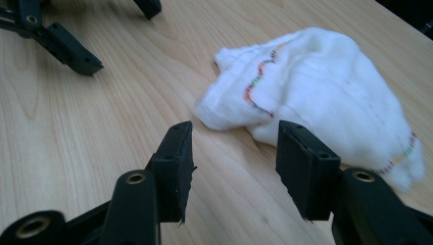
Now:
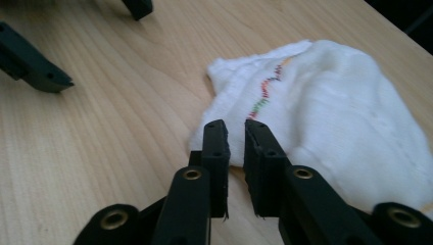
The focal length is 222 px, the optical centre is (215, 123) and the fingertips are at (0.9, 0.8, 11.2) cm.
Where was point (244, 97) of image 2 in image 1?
[243, 75]
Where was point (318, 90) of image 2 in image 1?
[303, 65]
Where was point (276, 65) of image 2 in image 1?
[271, 50]
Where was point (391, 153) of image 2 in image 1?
[362, 112]
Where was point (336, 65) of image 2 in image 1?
[321, 47]
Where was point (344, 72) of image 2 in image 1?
[327, 52]
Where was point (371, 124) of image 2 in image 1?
[345, 89]
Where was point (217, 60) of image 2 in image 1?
[222, 49]
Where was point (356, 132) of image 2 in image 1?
[332, 95]
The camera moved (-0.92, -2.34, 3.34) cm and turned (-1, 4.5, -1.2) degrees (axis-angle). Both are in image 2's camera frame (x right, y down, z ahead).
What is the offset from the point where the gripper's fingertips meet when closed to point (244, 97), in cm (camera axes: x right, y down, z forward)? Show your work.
Match in image 1: (243, 75)
Lens distortion: small
With the camera's turn undone = (243, 75) rotated by (1, -4.5, 1.2) degrees = (227, 72)
Shift in y = 72 - 97 = -25 px
Pixels from centre = 72 - 123 = -51 px
Depth = (focal length * move down - pixels from centre * move ahead) / shift = (222 * (-2.34) - (-51) * 3.34) / (-25) = (-519.48 - (-170.34)) / (-25) = -349.14 / (-25) = 14.0 cm
Right of the camera = (x - centre x) * depth / focal length = (244 - 215) * 14.0 / 222 = 1.8 cm
Down from the camera = (y - centre y) * depth / focal length = (97 - 123) * 14.0 / 222 = -1.6 cm
From the fingertips = (right, down, depth) - fingertips = (1.8, -1.6, 14.0) - (0.9, 0.8, 11.2) = (0.9, -2.4, 2.8) cm
If I closed now, would that point be between the fingertips? no
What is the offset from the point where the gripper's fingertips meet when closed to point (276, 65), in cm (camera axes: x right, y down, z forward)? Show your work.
Match in image 1: (271, 50)
Lens distortion: small
With the camera's turn undone = (271, 50) rotated by (1, -4.5, 1.2) degrees = (255, 48)
Shift in x = 255 - 276 = -21 px
Pixels from centre = 255 - 215 = 40 px
Depth = (focal length * move right - pixels from centre * move ahead) / shift = (222 * (-0.92) - 40 * 3.34) / (-21) = (-204.24 - 133.6) / (-21) = -337.84 / (-21) = 16.1 cm
Right of the camera = (x - centre x) * depth / focal length = (276 - 215) * 16.1 / 222 = 4.4 cm
Down from the camera = (y - centre y) * depth / focal length = (65 - 123) * 16.1 / 222 = -4.2 cm
From the fingertips = (right, down, depth) - fingertips = (4.4, -4.2, 16.1) - (0.9, 0.8, 11.2) = (3.5, -5.0, 4.9) cm
If I closed now, would that point be between the fingertips? no
